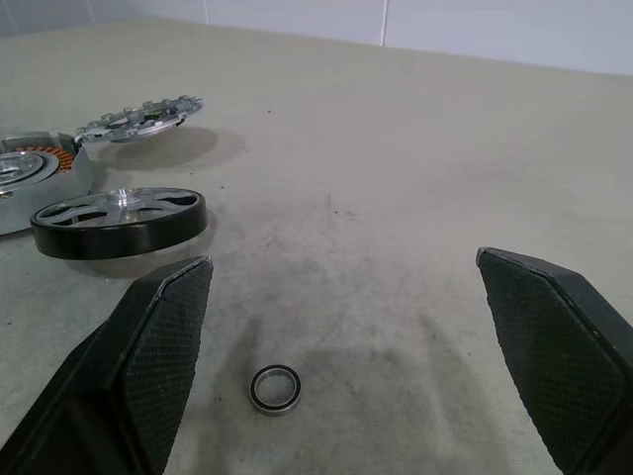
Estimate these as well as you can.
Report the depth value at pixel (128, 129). Roughly 27.0 centimetres.
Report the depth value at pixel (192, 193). Roughly 22.0 centimetres.
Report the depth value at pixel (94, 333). Roughly 6.6 centimetres.
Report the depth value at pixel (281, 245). Roughly 21.7 centimetres.
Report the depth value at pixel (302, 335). Roughly 16.9 centimetres.
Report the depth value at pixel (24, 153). Roughly 25.7 centimetres.
